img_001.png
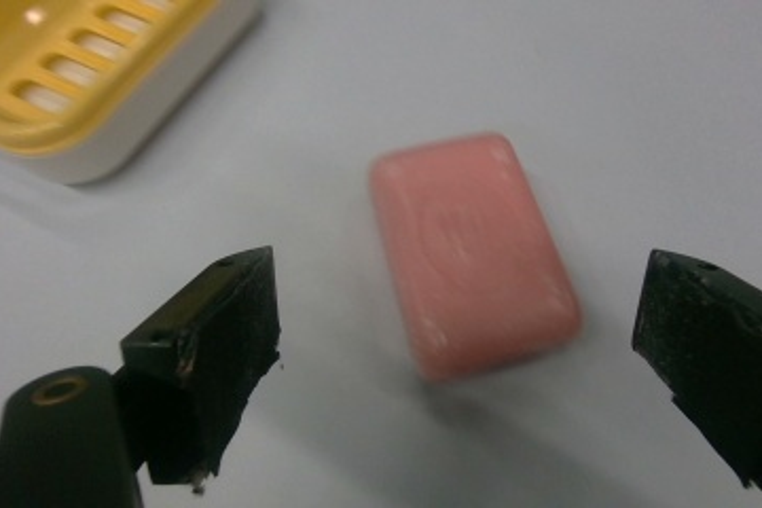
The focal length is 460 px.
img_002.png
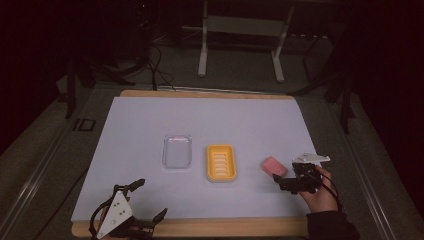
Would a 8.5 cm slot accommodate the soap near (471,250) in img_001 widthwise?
Yes

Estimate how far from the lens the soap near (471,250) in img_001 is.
Maybe 14.3 cm.

